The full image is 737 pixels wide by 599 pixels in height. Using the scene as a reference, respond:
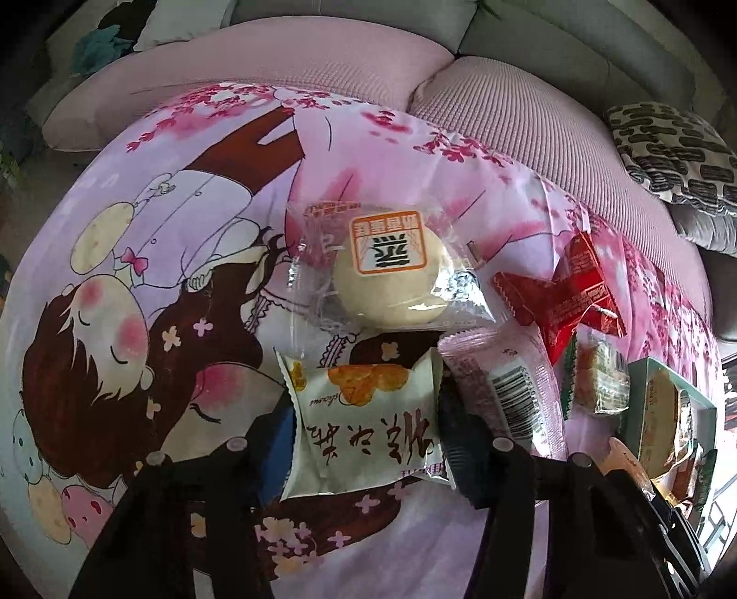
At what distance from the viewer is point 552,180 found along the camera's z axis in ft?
0.848

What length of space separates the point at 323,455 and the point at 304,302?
77 mm

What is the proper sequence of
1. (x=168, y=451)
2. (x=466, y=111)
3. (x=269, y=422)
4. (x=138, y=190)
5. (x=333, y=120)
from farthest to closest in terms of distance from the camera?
(x=466, y=111) → (x=333, y=120) → (x=138, y=190) → (x=168, y=451) → (x=269, y=422)

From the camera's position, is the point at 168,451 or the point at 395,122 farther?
the point at 395,122

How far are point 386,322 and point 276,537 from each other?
0.395 feet

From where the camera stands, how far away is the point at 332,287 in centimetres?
12.4

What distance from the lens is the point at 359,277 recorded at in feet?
0.381

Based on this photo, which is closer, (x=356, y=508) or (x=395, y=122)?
(x=356, y=508)

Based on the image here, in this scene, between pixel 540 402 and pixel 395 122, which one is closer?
pixel 540 402

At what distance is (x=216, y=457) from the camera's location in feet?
0.207

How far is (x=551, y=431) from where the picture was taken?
0.323 ft

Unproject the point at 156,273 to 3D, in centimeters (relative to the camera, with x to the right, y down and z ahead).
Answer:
(-12.8, -1.8, 13.7)

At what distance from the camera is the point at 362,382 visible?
110 millimetres

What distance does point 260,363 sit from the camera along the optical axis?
0.131 meters

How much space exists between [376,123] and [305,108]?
71 mm

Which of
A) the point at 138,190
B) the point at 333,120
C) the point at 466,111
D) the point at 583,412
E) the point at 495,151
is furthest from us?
the point at 466,111

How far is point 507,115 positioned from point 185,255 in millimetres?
403

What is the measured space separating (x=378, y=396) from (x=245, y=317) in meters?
0.080

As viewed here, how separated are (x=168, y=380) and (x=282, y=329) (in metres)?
0.071

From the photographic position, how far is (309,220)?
0.126 m

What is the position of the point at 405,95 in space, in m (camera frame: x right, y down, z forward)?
(0.053, -0.296, 0.333)

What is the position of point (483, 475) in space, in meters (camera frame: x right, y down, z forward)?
(0.033, 0.050, 0.066)

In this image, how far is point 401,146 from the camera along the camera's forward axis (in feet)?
0.708
